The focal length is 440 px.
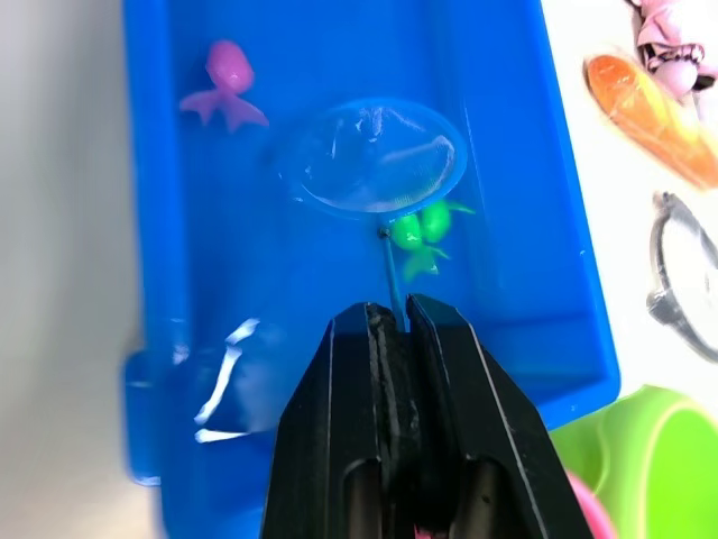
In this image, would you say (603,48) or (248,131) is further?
(603,48)

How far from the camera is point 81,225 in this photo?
16.5 centimetres

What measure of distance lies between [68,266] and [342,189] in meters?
0.11

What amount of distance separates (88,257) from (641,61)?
566mm

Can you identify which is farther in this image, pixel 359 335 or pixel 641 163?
pixel 641 163

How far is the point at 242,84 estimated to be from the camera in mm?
183

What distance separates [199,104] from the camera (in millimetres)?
179

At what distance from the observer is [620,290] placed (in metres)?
0.36

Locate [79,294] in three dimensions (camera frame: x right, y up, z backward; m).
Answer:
(-0.103, -0.010, -0.161)

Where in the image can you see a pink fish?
(224, 85)

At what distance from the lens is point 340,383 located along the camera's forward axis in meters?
0.06

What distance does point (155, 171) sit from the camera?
0.12 metres

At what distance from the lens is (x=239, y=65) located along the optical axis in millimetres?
180

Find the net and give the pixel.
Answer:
[370,158]

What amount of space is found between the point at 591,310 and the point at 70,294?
21.9cm

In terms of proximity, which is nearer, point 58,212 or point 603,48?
point 58,212

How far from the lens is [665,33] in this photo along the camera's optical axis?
1.567 ft

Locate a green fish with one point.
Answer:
[424, 231]

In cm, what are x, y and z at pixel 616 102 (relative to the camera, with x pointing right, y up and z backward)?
(23.7, 15.3, -40.2)

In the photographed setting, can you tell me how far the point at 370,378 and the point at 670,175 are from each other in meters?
0.51
